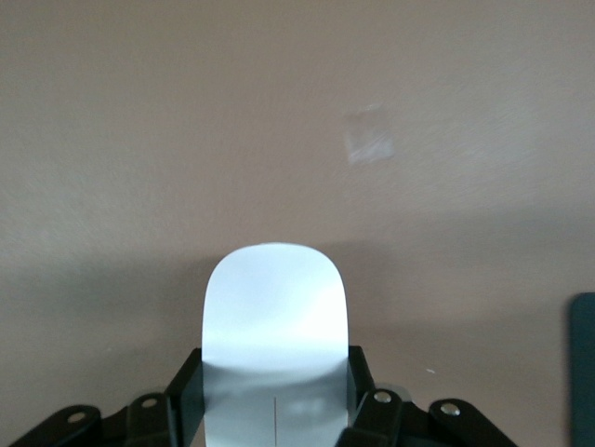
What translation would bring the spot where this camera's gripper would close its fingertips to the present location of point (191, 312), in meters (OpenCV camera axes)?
(-0.050, -0.015, 0.035)

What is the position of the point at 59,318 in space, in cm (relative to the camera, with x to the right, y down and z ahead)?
(-13.4, 5.1, 19.8)

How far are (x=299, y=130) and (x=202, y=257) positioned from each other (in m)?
0.088

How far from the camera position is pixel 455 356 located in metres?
0.201

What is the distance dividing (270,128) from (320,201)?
0.049 metres

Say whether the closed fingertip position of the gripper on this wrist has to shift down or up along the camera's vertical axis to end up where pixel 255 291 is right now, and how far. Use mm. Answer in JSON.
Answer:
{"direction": "up", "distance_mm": 37}

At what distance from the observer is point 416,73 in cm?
19.7

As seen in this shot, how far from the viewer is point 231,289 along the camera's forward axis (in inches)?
5.54

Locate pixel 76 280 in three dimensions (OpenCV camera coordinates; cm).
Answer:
(-12.4, 2.9, 19.8)

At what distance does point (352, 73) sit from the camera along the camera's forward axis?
0.646ft

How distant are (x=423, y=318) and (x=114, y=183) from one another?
18.6cm

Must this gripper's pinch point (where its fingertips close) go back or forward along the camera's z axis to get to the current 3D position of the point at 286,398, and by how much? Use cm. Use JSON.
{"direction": "back", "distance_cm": 2.9}

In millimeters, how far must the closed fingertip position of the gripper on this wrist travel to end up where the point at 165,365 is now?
75

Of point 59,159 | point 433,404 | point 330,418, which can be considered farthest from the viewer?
point 59,159

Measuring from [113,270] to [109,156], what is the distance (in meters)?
0.062

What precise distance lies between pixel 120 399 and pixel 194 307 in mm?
67

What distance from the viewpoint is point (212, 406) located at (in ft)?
0.447

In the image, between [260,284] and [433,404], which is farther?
[260,284]

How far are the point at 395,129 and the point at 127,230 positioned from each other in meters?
0.157

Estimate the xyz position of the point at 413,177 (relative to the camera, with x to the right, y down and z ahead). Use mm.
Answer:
(62, -28, 199)

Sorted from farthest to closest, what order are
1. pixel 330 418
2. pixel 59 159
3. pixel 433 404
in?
pixel 59 159
pixel 330 418
pixel 433 404

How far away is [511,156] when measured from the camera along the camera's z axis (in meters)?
0.199

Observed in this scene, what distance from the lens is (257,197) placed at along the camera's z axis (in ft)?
0.649

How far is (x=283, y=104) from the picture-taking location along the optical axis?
0.197 m

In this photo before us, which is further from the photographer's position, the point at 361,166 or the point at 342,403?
the point at 361,166

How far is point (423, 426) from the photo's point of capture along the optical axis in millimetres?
106

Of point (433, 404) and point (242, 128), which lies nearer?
point (433, 404)
